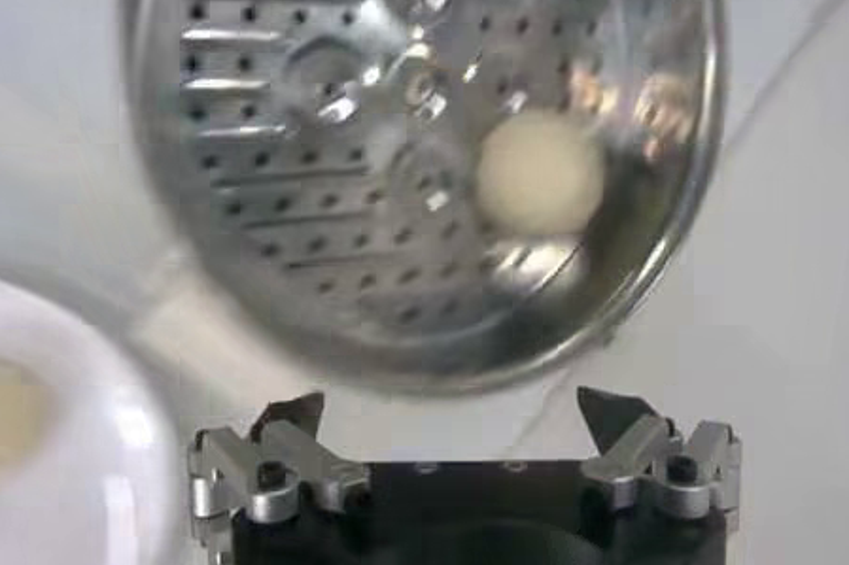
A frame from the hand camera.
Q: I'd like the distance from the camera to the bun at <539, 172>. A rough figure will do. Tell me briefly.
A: The estimated depth of the bun at <539, 172> from the camera is 34cm.
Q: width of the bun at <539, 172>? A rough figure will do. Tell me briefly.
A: The real-world width of the bun at <539, 172> is close to 7cm.
